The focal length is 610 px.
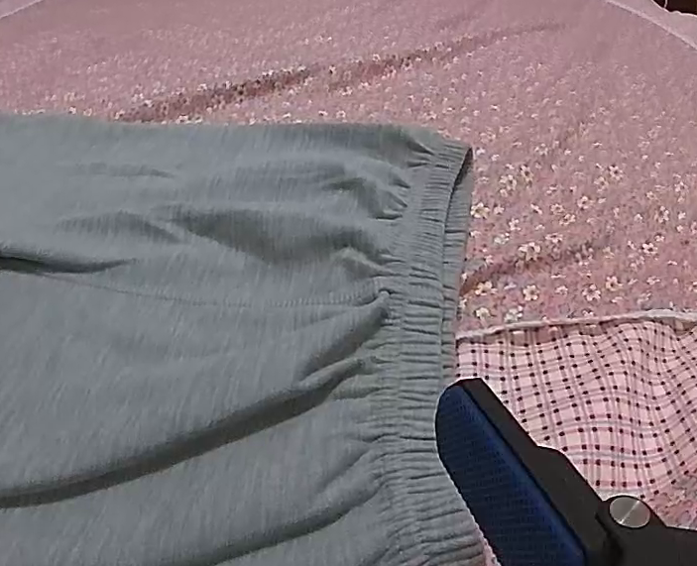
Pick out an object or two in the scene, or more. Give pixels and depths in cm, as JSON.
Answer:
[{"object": "pants", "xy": [85, 336], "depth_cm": 25.4}]

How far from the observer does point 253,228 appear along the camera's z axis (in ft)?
1.035

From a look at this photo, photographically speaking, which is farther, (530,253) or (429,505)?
(530,253)

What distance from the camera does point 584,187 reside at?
360 millimetres

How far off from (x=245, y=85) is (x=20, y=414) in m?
0.395

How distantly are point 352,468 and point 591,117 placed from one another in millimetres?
376

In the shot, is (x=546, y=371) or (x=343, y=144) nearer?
(x=546, y=371)

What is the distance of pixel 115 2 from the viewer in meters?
0.932

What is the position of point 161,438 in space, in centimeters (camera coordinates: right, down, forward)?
(-6.5, 5.7, 20.5)

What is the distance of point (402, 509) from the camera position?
0.621ft

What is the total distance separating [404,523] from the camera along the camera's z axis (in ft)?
0.608

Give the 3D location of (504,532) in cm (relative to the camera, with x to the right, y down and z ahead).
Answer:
(2.8, 4.2, 9.4)

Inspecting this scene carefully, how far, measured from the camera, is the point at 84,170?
1.261 ft

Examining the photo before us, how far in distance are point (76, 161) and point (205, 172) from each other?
0.105 metres

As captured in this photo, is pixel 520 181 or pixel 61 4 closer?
pixel 520 181

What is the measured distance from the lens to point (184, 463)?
0.662ft

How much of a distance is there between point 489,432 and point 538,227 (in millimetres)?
243

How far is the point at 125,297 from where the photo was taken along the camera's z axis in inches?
10.90
